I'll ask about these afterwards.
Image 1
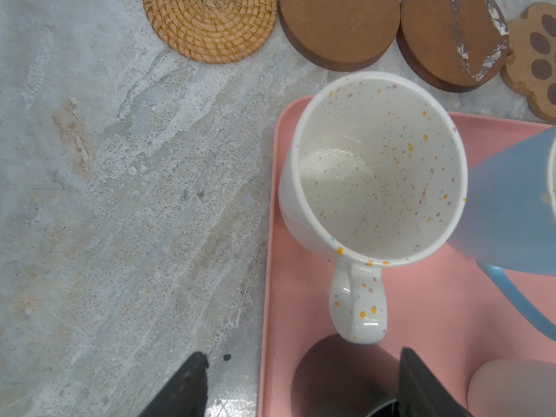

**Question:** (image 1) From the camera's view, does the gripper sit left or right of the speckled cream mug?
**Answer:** Left.

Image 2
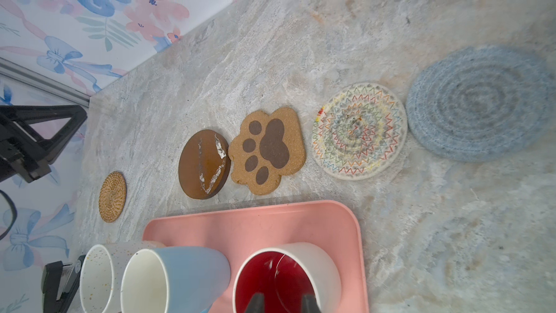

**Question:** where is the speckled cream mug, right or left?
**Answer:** Left.

